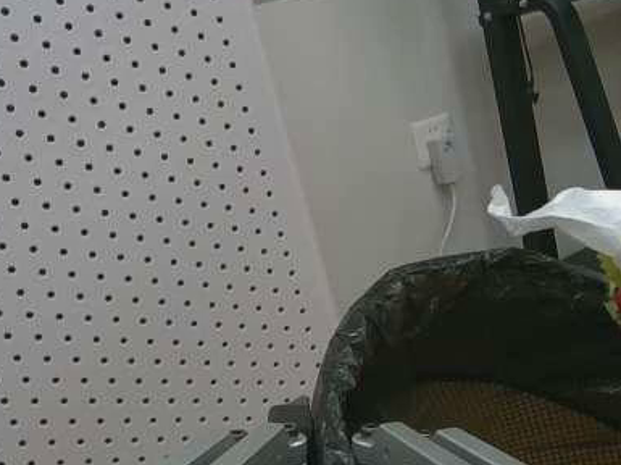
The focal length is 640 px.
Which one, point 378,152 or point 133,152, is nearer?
point 133,152

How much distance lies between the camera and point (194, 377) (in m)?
0.48

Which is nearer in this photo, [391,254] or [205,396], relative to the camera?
[205,396]

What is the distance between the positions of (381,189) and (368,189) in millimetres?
27

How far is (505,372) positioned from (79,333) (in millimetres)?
286

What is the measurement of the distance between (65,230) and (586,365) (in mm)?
330

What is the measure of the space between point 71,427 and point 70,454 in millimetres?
20

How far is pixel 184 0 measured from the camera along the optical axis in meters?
0.45

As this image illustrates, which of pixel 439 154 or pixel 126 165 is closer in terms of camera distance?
pixel 126 165

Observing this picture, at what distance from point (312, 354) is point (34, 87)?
0.29 metres

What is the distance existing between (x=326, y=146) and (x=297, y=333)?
636 millimetres

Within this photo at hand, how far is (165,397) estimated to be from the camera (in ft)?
1.54

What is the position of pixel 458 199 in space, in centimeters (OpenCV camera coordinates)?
(28.3, -6.2, 123.9)

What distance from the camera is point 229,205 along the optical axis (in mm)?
486

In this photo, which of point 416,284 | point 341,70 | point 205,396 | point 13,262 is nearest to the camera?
point 416,284

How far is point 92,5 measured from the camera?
426 millimetres

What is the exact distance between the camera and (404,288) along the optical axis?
0.937 ft

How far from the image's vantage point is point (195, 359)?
479 mm

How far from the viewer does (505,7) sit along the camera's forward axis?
105.6 cm

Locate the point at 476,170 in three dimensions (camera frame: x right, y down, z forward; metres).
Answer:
(0.321, -0.119, 1.255)

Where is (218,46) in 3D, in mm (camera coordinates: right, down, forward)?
(-67, -135, 469)

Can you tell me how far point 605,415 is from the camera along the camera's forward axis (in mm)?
303

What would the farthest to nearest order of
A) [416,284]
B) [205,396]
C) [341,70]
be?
1. [341,70]
2. [205,396]
3. [416,284]
